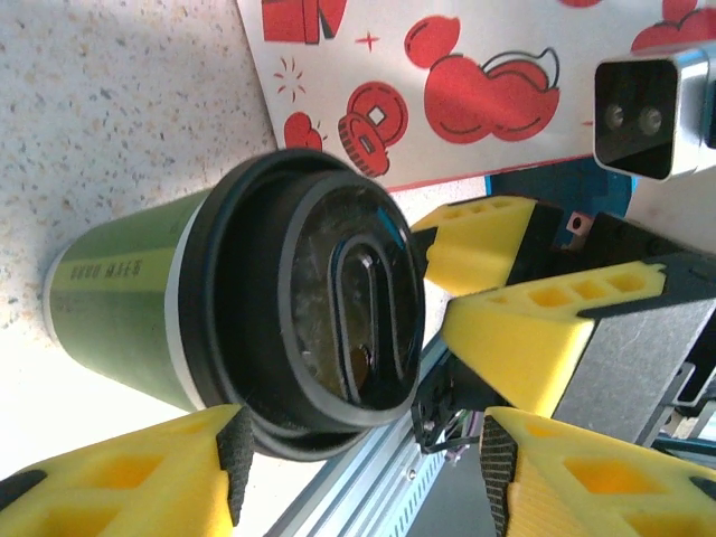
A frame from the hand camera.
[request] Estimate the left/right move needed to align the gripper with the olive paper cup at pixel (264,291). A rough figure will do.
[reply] Maybe 2 cm to the left.
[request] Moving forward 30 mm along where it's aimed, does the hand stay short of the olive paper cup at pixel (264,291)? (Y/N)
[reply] N
